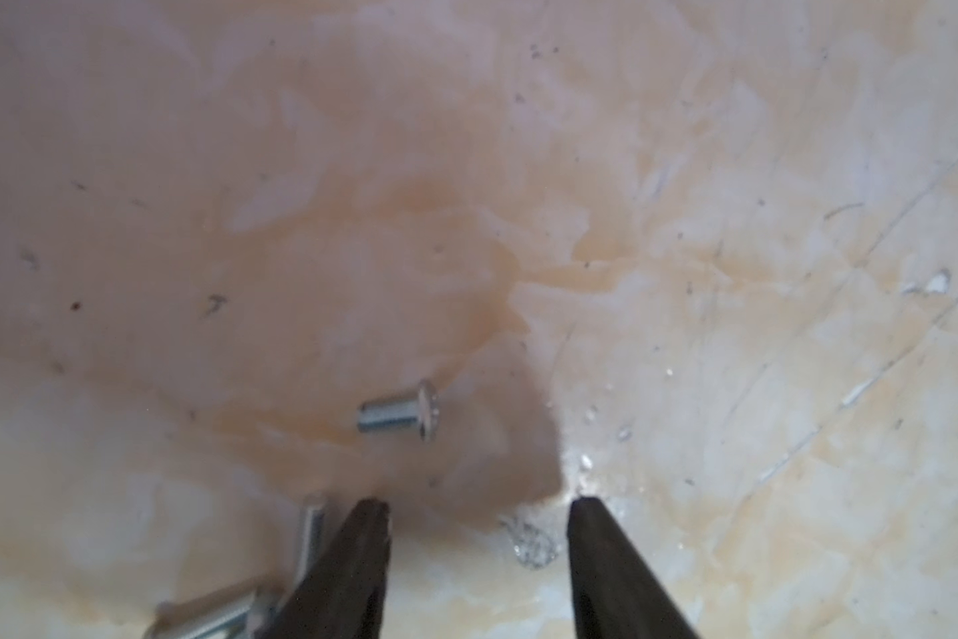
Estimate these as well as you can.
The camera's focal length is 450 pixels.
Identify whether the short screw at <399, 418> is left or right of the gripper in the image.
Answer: Left!
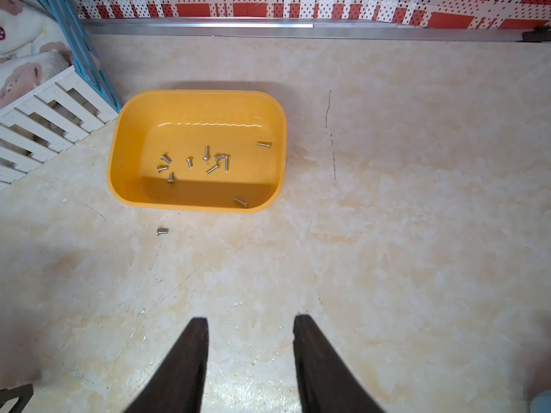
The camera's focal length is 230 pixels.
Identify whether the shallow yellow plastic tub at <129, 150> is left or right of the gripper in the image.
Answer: Left!
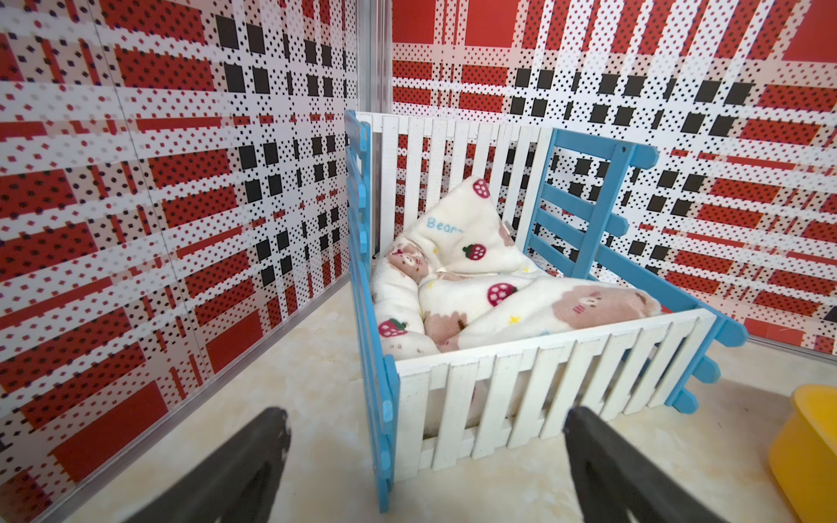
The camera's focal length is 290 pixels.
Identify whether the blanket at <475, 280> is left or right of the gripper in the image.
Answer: Right!
